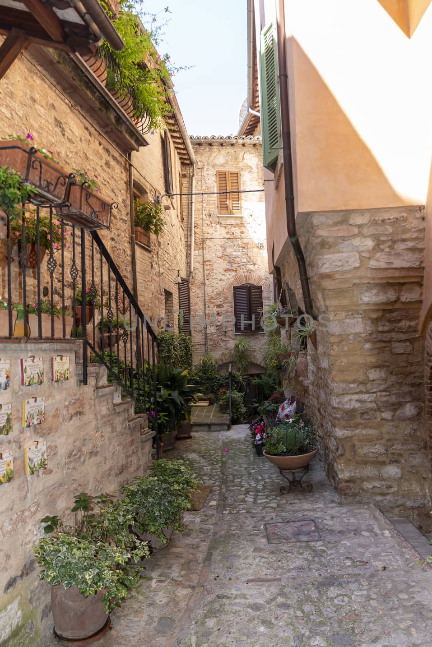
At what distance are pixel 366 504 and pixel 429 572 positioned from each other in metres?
1.44

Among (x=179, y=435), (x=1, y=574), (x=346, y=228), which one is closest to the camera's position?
(x=1, y=574)

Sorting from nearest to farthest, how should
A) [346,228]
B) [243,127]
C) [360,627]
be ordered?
1. [360,627]
2. [346,228]
3. [243,127]

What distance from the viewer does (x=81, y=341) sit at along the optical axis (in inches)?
142

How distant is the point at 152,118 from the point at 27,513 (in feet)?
24.6

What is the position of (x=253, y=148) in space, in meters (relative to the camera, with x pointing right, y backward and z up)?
(1.28, -16.07, 6.00)

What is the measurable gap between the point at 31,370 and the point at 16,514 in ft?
2.66

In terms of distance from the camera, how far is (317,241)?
196 inches

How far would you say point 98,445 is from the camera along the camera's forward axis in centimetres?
379

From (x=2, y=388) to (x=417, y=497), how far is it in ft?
14.6

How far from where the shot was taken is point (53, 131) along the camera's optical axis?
20.0 ft

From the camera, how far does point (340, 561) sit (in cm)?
388

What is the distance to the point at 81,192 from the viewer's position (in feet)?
10.7

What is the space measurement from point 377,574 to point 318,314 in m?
2.72

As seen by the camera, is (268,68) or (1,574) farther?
(268,68)

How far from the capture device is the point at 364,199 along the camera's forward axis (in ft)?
15.8

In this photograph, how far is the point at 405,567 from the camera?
3702 millimetres

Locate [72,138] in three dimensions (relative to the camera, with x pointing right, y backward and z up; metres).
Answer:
(-2.01, -6.68, 2.61)

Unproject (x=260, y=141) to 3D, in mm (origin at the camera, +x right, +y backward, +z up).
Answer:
(1489, -15792, 6122)

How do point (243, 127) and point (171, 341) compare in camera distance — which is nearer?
point (171, 341)

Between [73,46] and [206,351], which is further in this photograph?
[206,351]

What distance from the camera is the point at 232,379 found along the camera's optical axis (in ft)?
46.3

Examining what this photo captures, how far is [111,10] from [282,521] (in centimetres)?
703
